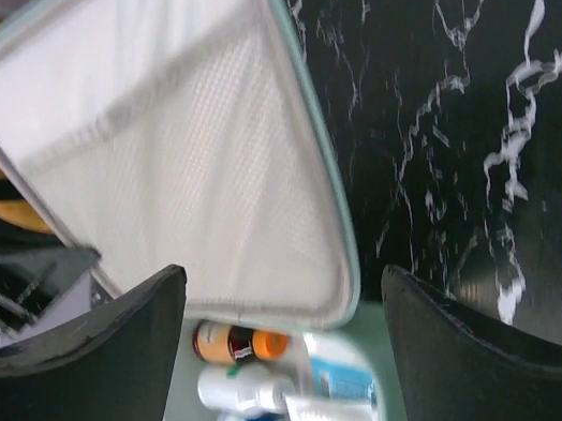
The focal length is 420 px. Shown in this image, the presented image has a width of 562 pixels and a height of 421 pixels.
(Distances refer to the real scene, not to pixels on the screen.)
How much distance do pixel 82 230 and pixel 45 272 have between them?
5.0 cm

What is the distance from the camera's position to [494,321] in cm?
9.1

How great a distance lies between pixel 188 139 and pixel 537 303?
0.226m

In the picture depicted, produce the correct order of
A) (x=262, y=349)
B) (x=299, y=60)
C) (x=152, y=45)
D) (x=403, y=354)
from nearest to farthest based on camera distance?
(x=403, y=354)
(x=299, y=60)
(x=152, y=45)
(x=262, y=349)

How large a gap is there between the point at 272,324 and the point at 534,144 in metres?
0.194

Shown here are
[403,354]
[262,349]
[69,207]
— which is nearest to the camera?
[403,354]

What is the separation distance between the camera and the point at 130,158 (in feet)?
0.864

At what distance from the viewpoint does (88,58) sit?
240mm

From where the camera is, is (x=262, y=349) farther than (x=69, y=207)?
Yes

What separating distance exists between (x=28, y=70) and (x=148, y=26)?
99 mm

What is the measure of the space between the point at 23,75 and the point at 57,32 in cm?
4.4

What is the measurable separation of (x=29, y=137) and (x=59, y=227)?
8.0cm

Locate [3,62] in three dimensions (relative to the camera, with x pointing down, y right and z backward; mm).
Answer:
(-92, -172, -265)

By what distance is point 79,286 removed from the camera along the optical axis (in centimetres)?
77.8

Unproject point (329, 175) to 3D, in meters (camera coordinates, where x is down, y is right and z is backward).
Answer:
(-0.017, 0.023, -0.201)

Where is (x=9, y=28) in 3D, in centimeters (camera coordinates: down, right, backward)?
(-10.6, -15.8, -24.8)

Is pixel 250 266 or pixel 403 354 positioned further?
pixel 250 266

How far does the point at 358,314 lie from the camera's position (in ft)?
0.926

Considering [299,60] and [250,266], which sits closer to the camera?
[299,60]

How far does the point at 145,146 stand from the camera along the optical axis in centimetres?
25.4

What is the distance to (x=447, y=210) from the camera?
11.23 inches

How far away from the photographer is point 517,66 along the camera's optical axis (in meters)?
0.254

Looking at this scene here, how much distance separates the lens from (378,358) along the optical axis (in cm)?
24.0
